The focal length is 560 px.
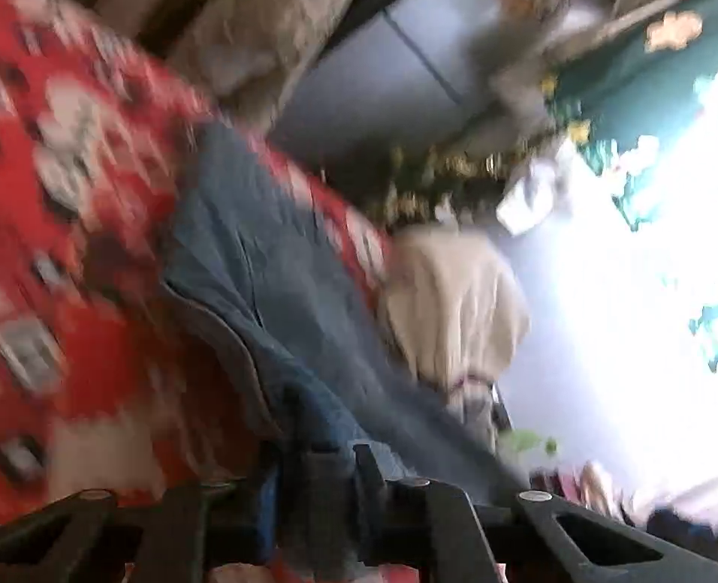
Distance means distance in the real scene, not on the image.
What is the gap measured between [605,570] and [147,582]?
0.063m

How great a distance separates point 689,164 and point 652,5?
0.565 meters

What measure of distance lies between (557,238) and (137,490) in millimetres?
1398

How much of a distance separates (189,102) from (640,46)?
1.332 metres

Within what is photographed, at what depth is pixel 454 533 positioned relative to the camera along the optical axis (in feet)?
0.267

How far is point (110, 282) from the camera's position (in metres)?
0.288

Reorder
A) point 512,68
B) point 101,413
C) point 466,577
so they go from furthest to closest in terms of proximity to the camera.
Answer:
1. point 512,68
2. point 101,413
3. point 466,577

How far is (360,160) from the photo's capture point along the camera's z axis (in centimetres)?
174.3

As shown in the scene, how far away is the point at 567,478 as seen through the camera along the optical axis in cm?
86.9

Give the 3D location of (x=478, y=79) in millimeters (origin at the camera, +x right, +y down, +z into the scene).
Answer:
(382, -673, 1659)

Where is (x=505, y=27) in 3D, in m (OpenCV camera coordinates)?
(0.450, -0.802, 1.526)

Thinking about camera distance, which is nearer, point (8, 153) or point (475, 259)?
point (8, 153)

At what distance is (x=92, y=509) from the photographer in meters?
0.081

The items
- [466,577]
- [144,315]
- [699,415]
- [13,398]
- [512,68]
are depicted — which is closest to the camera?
[466,577]

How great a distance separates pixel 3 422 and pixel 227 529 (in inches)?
6.43

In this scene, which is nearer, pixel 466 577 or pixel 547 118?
pixel 466 577

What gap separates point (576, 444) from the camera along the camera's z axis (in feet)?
3.796

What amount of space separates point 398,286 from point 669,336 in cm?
85.2

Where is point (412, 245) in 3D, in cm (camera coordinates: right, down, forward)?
(5.2, -4.4, 53.7)

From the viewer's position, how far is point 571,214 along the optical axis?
144.5cm

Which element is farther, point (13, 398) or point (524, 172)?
point (524, 172)

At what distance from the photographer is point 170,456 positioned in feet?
0.842

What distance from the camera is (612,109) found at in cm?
129.1
